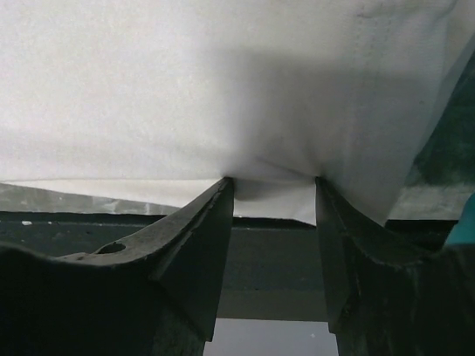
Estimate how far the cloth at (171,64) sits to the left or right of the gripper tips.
0.032 m left
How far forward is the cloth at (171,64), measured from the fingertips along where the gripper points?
0.010 m
